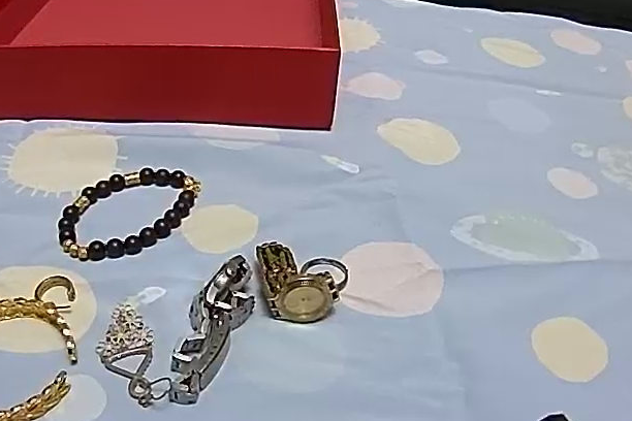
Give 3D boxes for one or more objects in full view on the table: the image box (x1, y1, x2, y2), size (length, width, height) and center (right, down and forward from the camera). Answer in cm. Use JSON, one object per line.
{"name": "gold wristwatch", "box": [256, 241, 348, 323], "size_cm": [3.6, 3.2, 1.7], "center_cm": [-0.4, 2.7, 25.5]}

